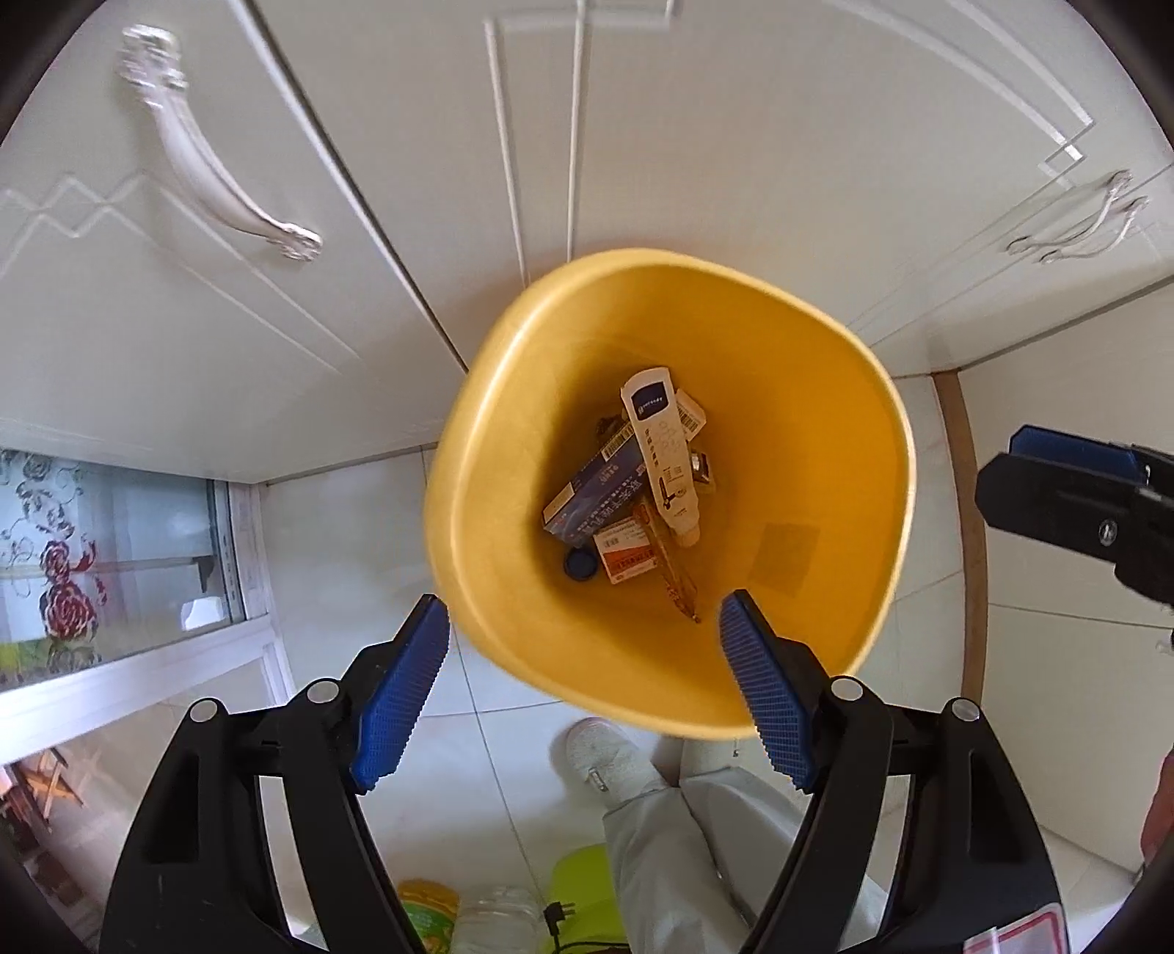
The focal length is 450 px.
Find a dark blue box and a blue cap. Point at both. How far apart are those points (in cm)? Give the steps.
Dark blue box: pixel (599, 492), depth ≈ 35.4 cm
Blue cap: pixel (580, 563), depth ≈ 38.5 cm
Difference in the image plane ≈ 6.4 cm
Depth difference = 38.5 − 35.4 = 3.1 cm
Total distance = √(difference in the image plane² + depth difference²) = √(6.4² + 3.1²) = 7.1 cm
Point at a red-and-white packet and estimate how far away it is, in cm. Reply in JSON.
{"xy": [628, 555], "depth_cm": 38.1}
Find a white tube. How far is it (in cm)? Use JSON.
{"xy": [661, 456], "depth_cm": 34.0}
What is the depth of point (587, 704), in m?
0.169
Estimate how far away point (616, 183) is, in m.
0.154
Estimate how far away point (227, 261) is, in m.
0.130
